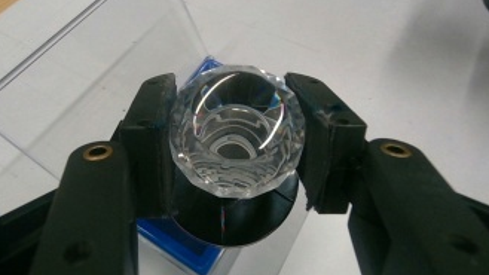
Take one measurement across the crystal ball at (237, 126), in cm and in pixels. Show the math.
Real size ≈ 4.0 cm
Endpoints: (237, 66), (237, 196)
Size in the image = 196 − 66 = 130 px
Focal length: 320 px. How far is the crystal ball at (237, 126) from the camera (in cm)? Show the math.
Distance from the camera = focal length × real size ÷ size in the image = 320 × 4.0 ÷ 130 = 9.8 cm
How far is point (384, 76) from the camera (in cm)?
25.5
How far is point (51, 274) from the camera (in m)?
0.048
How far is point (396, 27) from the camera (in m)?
0.282
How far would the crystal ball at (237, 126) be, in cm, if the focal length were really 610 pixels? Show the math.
Distance from the camera = focal length × real size ÷ size in the image = 610 × 4.0 ÷ 130 = 18.8 cm
